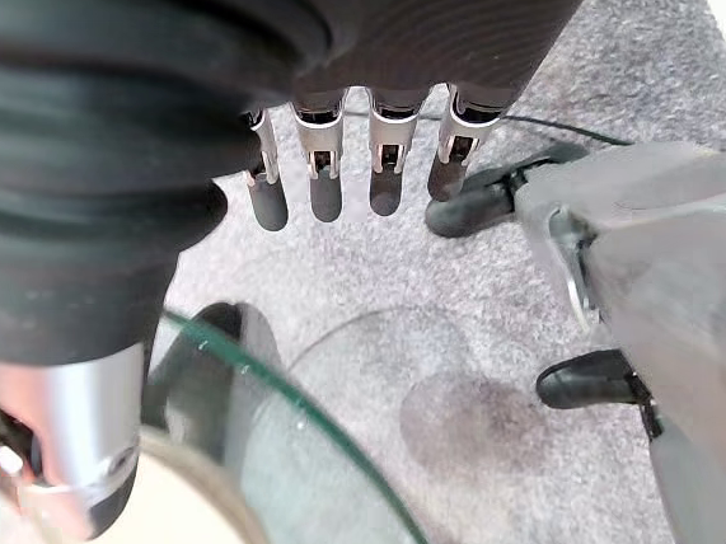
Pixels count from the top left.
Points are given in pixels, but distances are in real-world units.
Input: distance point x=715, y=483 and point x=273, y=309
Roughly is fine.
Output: 58 centimetres.
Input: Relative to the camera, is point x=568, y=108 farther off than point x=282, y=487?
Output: Yes.
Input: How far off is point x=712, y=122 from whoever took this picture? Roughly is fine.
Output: 49 centimetres.
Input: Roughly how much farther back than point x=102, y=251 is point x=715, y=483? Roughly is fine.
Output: 25 centimetres.
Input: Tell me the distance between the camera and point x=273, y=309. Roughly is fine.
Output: 68 centimetres.
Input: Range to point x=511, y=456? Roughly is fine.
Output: 64 centimetres.
